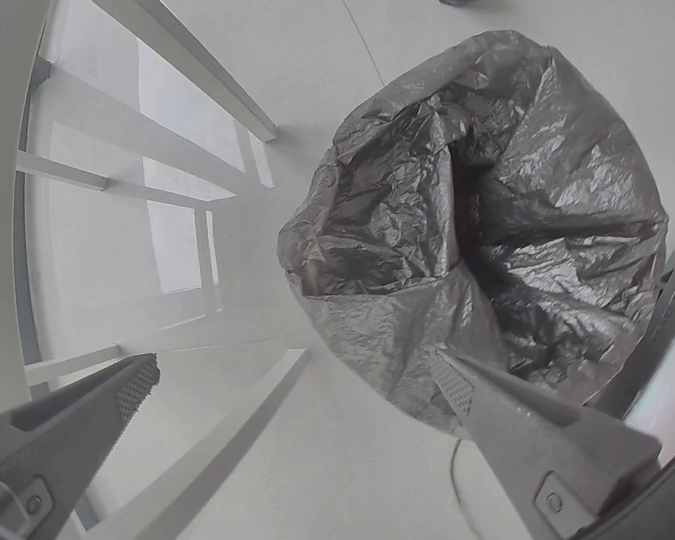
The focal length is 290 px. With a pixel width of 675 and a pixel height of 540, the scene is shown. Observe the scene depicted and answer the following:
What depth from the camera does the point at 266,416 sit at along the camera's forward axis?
0.257 meters

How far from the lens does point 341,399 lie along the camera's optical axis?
415 millimetres

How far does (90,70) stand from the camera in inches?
17.37

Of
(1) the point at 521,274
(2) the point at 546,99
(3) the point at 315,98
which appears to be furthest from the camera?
(3) the point at 315,98

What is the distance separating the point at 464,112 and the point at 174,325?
48.5 centimetres

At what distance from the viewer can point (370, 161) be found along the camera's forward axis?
0.509 ft

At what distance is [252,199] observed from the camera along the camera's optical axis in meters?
0.413

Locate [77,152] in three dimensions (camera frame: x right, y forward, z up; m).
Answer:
(-0.567, 0.452, 0.238)

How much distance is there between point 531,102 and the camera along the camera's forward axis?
141 millimetres

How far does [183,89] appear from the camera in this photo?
0.416 m

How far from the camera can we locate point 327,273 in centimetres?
15.5

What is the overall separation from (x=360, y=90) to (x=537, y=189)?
316 millimetres

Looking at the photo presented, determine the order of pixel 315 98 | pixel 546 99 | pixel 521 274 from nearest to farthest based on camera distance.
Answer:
pixel 546 99 < pixel 521 274 < pixel 315 98

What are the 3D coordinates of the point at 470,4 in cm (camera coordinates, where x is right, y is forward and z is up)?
(24.2, 34.6, 41.1)

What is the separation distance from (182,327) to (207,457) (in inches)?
12.50

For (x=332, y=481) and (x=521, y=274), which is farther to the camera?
(x=332, y=481)

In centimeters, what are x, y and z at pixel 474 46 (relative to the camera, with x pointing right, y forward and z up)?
(9.1, 14.3, 13.0)

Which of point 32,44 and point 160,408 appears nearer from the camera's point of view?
point 32,44

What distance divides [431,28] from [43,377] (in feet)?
2.666

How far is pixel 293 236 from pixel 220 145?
0.343 meters

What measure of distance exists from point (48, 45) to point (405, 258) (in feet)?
3.878

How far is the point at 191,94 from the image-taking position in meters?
0.415

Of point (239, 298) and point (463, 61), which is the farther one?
point (239, 298)
